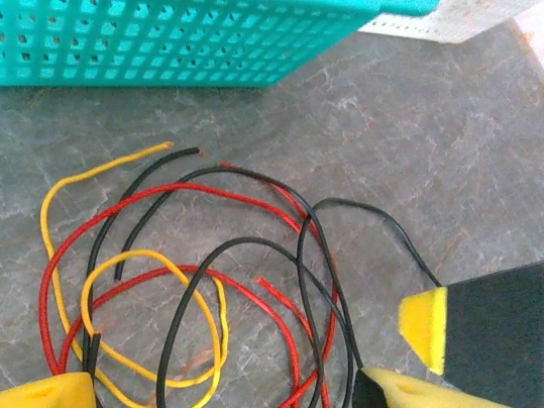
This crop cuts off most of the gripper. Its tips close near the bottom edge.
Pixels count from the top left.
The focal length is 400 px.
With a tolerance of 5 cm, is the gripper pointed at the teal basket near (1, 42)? No
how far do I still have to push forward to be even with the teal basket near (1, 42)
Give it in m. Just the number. 0.109
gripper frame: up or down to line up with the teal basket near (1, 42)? up
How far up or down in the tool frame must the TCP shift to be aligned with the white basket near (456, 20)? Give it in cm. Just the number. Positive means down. -9.8
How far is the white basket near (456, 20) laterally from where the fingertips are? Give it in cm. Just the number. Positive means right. +20.5
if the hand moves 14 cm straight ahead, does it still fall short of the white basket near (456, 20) Yes
